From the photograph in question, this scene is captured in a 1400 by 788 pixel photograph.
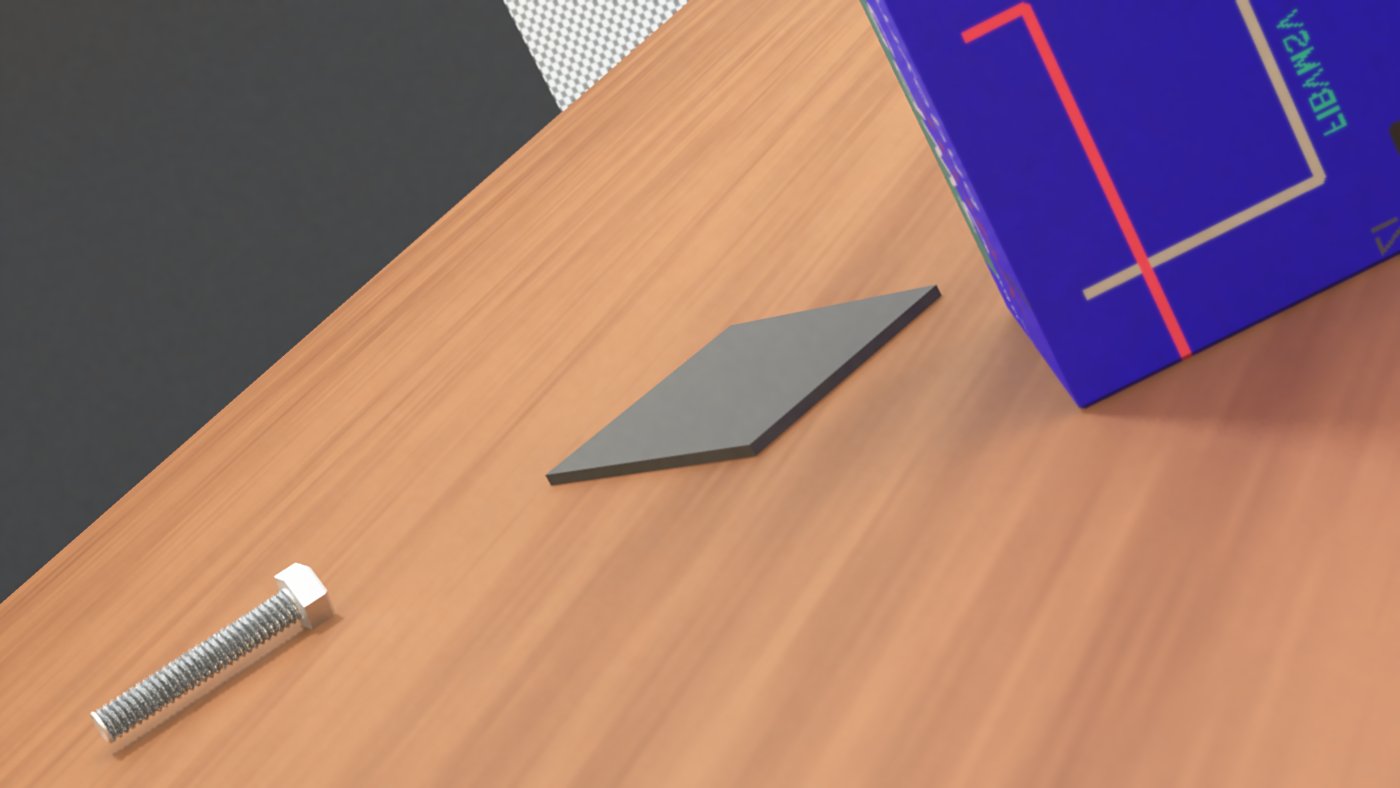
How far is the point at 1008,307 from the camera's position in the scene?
0.413 meters

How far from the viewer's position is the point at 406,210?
42.54 inches

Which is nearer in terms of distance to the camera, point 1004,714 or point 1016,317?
point 1004,714

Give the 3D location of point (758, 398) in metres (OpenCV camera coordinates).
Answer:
(0.009, 0.001, 0.430)

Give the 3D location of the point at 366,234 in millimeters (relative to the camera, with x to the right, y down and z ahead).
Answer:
(-128, -61, 1054)

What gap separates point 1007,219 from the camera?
1.163ft

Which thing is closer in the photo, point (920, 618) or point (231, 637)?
point (920, 618)

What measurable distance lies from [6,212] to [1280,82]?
0.621 metres

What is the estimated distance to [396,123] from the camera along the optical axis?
3.580 feet

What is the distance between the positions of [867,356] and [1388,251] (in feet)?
0.314

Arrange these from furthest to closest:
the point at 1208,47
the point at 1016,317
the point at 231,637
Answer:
1. the point at 231,637
2. the point at 1016,317
3. the point at 1208,47

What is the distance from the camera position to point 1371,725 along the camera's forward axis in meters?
0.252

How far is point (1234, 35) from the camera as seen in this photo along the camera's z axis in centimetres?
35.0

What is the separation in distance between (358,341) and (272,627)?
7.88 inches

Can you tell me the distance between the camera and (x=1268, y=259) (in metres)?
0.358

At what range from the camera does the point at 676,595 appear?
372 mm

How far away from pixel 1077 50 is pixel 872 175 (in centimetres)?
19.1
